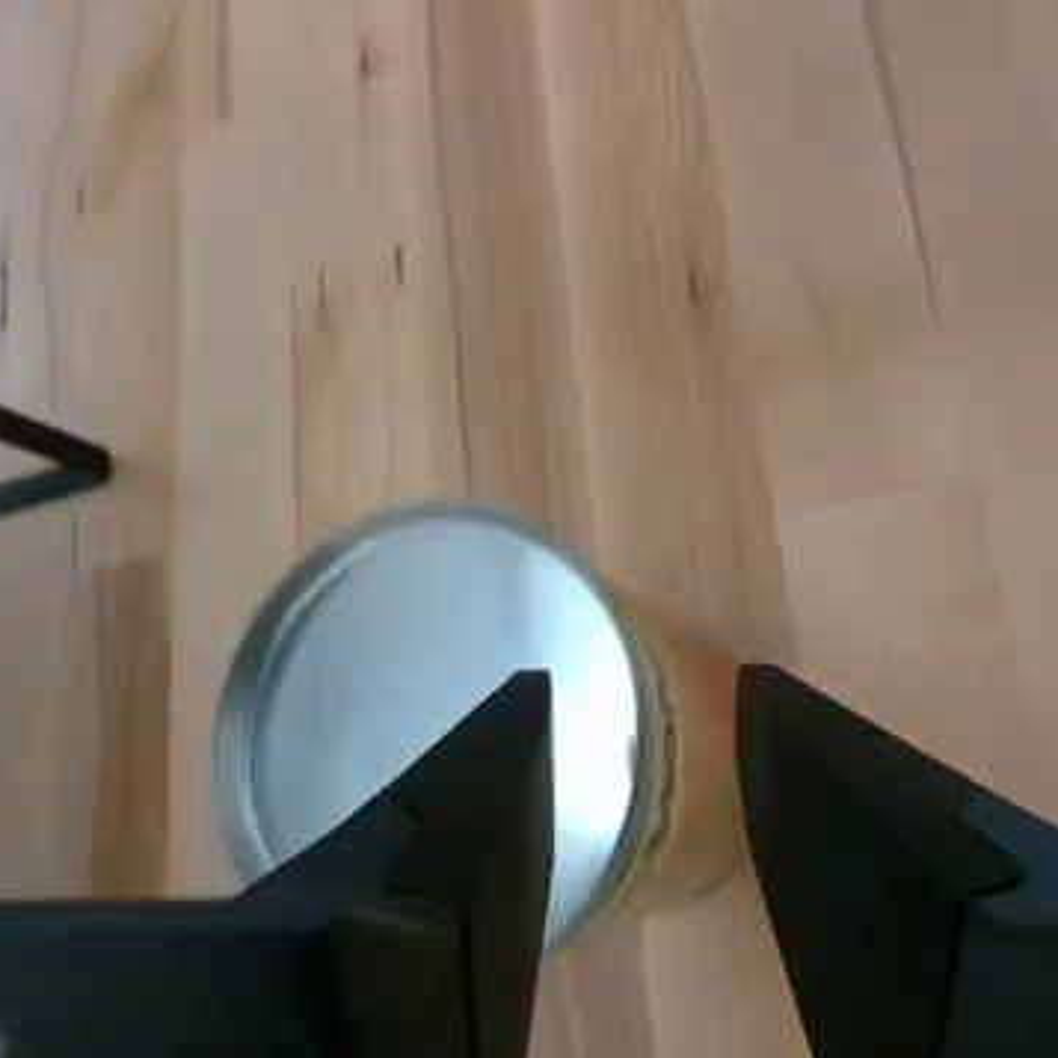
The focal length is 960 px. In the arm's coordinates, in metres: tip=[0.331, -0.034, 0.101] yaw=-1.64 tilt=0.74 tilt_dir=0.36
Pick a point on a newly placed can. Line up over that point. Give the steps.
Newly placed can: pixel (440, 603)
Where the gripper would land: (678, 729)
Error right in the picture ≈ -0.033 m
Error up in the picture ≈ 0.019 m
Picture right, in the arm's axes = (cos(yaw), sin(yaw)) = (cos(-1.64), sin(-1.64)) = (-0.069, -0.998)
Picture up, in the arm's axes = (-sin(yaw), cos(yaw)) = (0.998, -0.069)
Move = error right * picture right + error up * picture up = -0.033 * (-0.069, -0.998) + 0.019 * (0.998, -0.069) = (0.021, 0.032) m
New position = tip + move = (0.331, -0.034) + (0.021, 0.032) = (0.352, -0.002) m
Length of the move = sqrt(0.021^2 + 0.032^2) = 0.038 m
Already lined up (within 0.02 m)? 0.038 >= 0.02, so no
